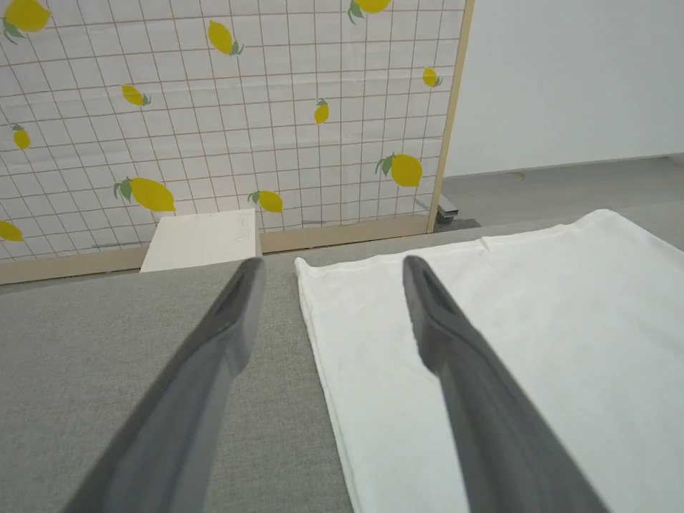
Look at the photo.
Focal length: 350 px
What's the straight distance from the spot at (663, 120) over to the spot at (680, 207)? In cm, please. 102.0
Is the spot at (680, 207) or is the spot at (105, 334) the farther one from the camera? spot at (680, 207)
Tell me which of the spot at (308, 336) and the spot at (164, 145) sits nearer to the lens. spot at (308, 336)
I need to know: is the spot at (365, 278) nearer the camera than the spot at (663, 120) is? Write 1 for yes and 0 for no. 1
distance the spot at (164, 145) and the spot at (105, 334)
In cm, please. 54.2
